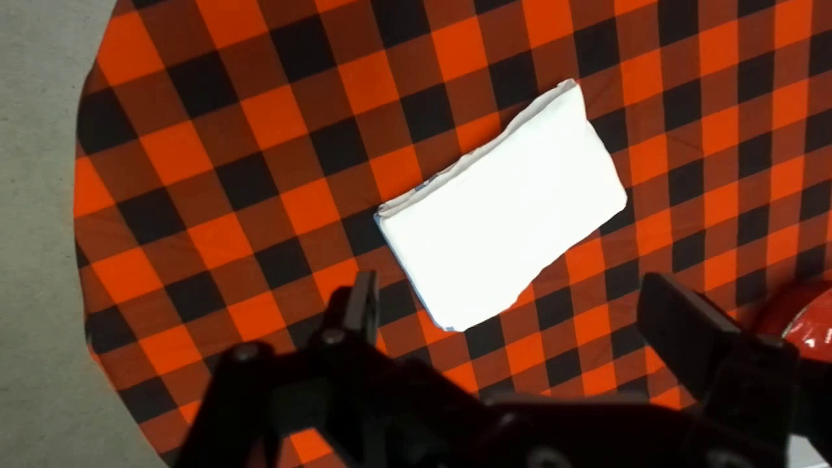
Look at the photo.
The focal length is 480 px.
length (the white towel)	21.8 centimeters.
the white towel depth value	44.2 centimeters.
